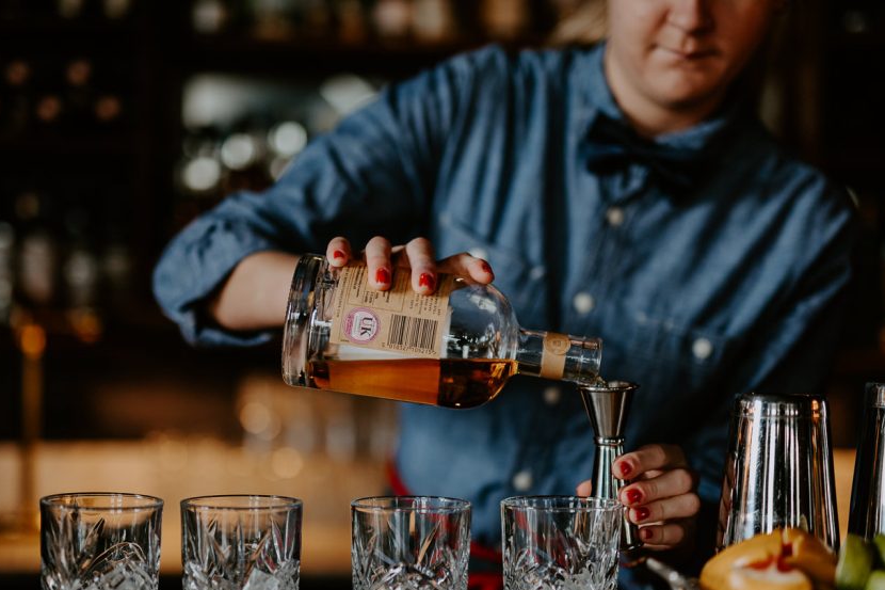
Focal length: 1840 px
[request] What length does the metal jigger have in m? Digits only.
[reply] 0.12
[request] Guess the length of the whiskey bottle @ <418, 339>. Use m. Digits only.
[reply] 0.22
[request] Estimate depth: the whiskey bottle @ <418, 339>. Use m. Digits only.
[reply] 1.24
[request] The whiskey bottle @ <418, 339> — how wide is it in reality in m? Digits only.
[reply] 0.09
